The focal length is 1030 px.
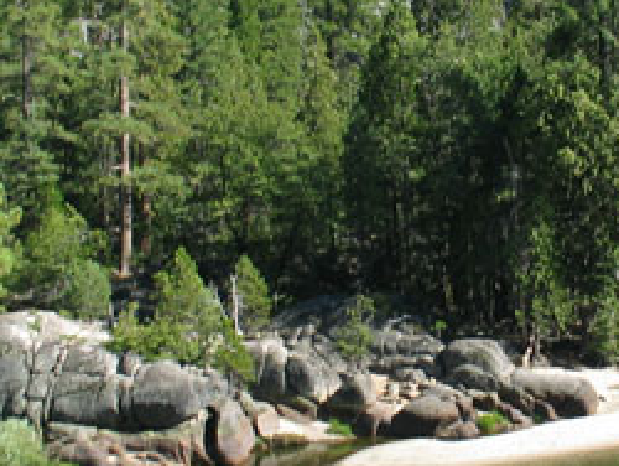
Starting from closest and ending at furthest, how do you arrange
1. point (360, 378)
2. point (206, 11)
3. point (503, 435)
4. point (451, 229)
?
point (503, 435)
point (360, 378)
point (451, 229)
point (206, 11)

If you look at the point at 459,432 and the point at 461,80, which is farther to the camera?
the point at 461,80

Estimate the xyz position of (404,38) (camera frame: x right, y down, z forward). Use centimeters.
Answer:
(325, -659, 3473)

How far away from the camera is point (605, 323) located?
99.9ft

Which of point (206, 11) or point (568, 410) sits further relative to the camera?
point (206, 11)

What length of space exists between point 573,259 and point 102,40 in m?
20.1

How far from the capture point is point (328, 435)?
26896 mm

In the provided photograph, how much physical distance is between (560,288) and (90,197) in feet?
63.2

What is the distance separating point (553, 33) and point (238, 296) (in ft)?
44.7

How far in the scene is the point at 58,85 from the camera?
1597 inches

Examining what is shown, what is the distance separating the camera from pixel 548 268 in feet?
101

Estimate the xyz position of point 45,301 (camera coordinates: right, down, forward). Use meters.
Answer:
(-8.24, 2.14, 33.75)

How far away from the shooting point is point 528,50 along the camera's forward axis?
35.3 meters

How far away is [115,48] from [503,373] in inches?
729

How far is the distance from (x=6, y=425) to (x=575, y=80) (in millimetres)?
18861

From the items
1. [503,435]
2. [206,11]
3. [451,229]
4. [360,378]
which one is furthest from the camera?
[206,11]

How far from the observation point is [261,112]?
37.9m

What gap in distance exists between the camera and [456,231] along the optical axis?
3472 centimetres

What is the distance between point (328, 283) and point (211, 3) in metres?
18.0

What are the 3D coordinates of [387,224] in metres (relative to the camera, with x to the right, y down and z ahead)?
(2.73, -0.30, 35.67)

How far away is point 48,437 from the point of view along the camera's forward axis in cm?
2603

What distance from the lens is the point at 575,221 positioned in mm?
31510

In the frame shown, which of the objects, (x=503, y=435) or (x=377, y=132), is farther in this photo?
(x=377, y=132)
